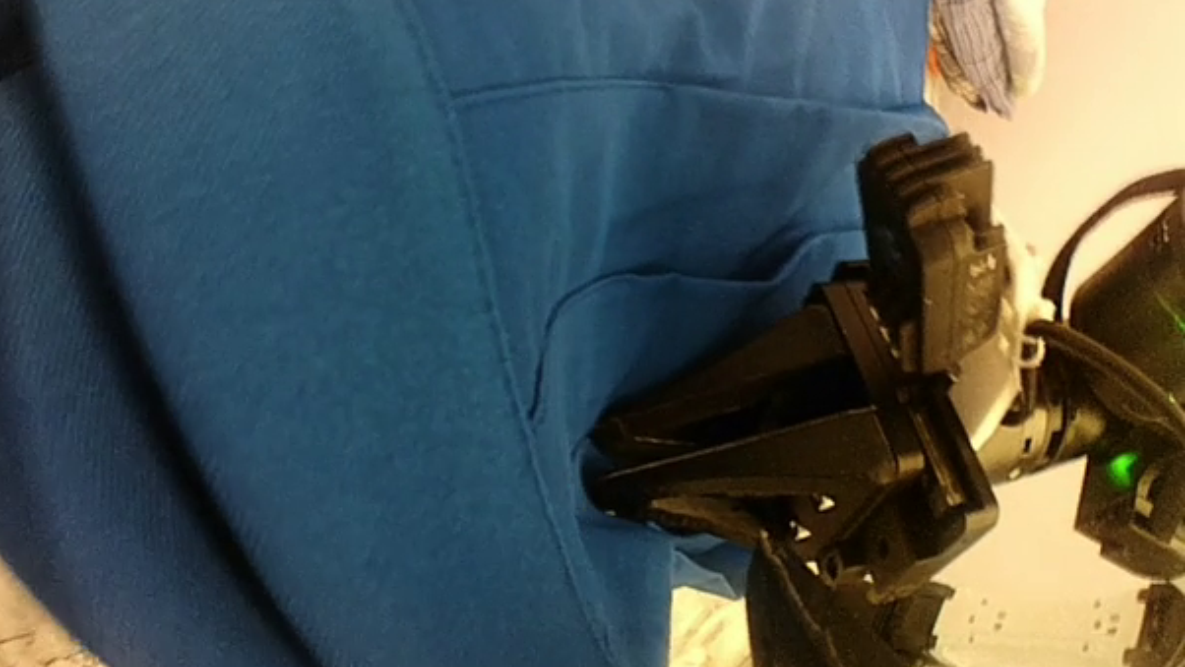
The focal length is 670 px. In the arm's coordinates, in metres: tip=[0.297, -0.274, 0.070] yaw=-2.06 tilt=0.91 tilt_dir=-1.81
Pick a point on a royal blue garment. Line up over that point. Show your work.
Royal blue garment: at (339, 180)
Going straight down, the gripper lands at: (457, 518)
Offset right in the image ≈ -0.010 m
Offset up in the image ≈ 0.061 m
Image right, in the arm's axes = (cos(yaw), sin(yaw)) = (cos(-2.06), sin(-2.06)) = (-0.470, -0.883)
Image up, in the arm's axes = (-sin(yaw), cos(yaw)) = (0.883, -0.470)
Move = offset right * image right + offset up * image up = -0.010 * (-0.470, -0.883) + 0.061 * (0.883, -0.470) = (0.059, -0.020) m
Goal = tip + move = (0.297, -0.274) + (0.059, -0.020) = (0.356, -0.294) m
Distance to move = sqrt(0.059^2 + (-0.020)^2) = 0.062 m
Lined up before the move (within 0.02 m)? 0.062 >= 0.02, so no
